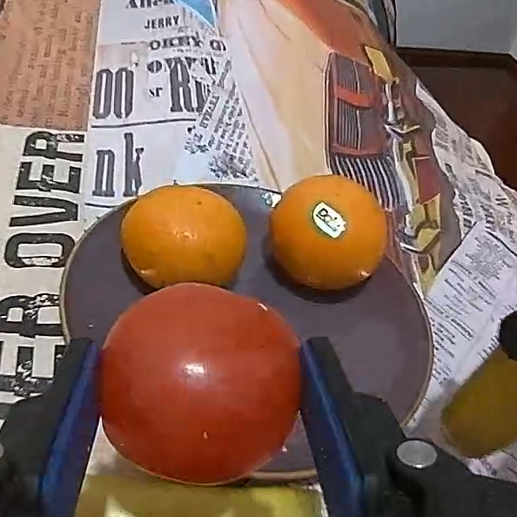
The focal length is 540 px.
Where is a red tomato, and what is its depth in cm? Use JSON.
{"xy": [199, 366], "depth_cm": 10.3}
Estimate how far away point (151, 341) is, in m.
0.107
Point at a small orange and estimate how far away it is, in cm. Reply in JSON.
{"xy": [325, 224], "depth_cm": 26.9}
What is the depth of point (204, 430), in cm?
10.0
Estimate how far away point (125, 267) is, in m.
0.275
